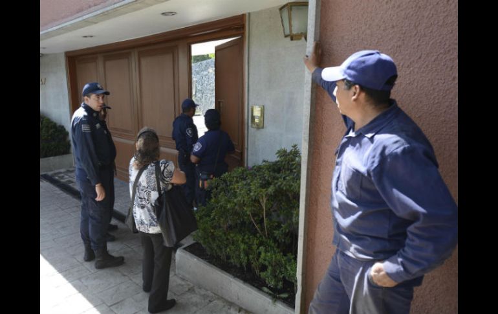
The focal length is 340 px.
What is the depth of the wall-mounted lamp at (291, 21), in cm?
345.3
